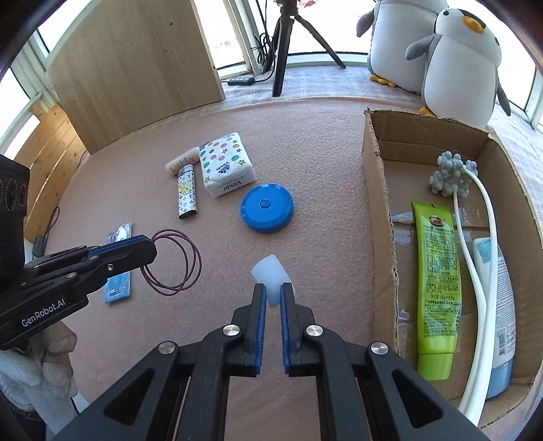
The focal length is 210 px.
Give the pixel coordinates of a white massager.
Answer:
(475,257)

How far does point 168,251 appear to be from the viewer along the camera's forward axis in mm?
212

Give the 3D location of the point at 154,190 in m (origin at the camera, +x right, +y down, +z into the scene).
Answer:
(-0.171, -0.066, 0.266)

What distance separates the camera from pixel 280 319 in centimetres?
15.9

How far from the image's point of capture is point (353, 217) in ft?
0.594

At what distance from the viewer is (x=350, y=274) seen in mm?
161

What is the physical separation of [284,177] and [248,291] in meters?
0.122

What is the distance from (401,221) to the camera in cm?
16.1

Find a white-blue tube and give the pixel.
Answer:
(502, 305)

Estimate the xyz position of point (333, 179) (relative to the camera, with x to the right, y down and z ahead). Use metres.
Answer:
(0.062, -0.057, 0.203)

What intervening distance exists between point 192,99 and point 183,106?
0.096 ft

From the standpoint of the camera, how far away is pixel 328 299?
15.7 centimetres

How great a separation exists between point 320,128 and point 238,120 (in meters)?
0.133

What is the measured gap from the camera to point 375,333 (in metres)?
0.128

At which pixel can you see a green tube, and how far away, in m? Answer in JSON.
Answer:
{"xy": [437, 281], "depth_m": 0.120}

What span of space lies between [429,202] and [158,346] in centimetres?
23.1

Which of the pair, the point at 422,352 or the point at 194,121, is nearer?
the point at 422,352

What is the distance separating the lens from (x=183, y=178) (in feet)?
0.797

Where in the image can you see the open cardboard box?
(377, 189)

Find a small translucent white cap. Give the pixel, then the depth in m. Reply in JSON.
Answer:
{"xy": [270, 271], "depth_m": 0.132}

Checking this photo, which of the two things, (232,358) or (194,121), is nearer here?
(232,358)

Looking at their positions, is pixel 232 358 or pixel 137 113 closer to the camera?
pixel 232 358
